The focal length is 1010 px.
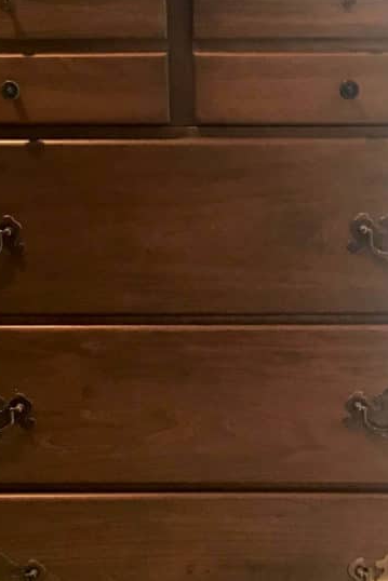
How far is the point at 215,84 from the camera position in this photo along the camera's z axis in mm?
1120

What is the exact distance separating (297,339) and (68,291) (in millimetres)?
270

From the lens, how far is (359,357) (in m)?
1.17

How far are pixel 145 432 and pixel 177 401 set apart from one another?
0.06m

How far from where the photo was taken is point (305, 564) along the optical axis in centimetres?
123

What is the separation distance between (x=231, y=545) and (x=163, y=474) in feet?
0.41

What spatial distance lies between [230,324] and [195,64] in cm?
29

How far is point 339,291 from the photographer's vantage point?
116 cm

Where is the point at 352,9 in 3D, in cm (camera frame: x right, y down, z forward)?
(17, -30, 110)

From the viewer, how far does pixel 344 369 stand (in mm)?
1175

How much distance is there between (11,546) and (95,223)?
42 centimetres

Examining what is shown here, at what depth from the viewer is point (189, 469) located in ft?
3.97

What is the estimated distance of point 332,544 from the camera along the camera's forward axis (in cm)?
122

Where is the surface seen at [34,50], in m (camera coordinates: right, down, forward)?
(-0.17, -0.26, 1.12)

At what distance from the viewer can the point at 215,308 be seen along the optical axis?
1.17 metres

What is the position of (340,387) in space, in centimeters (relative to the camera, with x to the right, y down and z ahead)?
(17, 11, 118)

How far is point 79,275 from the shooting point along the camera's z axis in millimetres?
1164

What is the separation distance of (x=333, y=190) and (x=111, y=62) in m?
0.28
